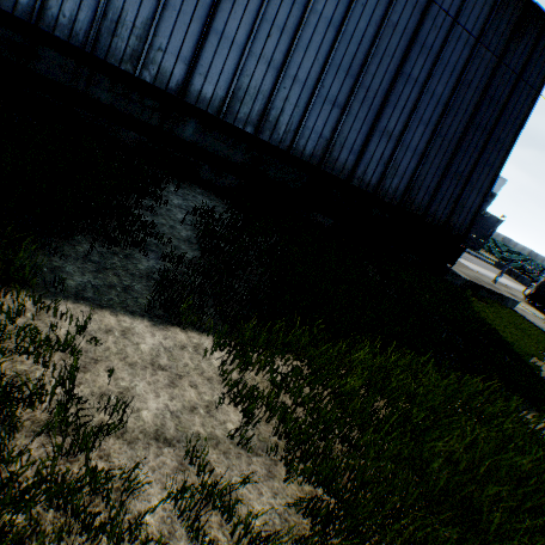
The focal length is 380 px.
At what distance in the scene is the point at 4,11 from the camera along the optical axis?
906 centimetres

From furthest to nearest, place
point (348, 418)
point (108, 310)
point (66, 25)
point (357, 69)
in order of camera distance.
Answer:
point (357, 69) → point (66, 25) → point (348, 418) → point (108, 310)

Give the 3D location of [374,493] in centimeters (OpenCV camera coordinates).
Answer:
(109, 241, 445)

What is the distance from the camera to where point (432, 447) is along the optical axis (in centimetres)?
551

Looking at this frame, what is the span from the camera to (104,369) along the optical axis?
4040 mm

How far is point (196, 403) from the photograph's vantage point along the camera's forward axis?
436 centimetres

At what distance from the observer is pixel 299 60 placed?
12973 millimetres

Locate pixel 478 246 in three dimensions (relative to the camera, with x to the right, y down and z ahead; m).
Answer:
(27.43, -3.62, 54.44)

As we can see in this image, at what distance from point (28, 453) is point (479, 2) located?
64.9 feet

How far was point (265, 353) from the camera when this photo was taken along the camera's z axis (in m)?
5.77

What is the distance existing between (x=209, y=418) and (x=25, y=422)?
6.02 feet

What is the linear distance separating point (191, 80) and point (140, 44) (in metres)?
1.79

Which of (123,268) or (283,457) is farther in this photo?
(123,268)

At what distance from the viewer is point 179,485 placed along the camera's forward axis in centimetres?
343

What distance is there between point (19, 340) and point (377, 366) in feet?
18.5

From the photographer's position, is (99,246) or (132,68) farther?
(132,68)

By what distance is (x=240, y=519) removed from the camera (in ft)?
11.5

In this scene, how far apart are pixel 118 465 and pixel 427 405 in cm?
476

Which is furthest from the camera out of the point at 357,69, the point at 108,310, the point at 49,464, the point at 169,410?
the point at 357,69

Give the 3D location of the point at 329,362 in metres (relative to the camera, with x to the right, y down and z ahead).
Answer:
(0.84, 1.38, 6.08)

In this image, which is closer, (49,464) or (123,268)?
(49,464)

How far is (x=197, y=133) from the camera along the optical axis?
40.9ft

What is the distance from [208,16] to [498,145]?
45.7 ft
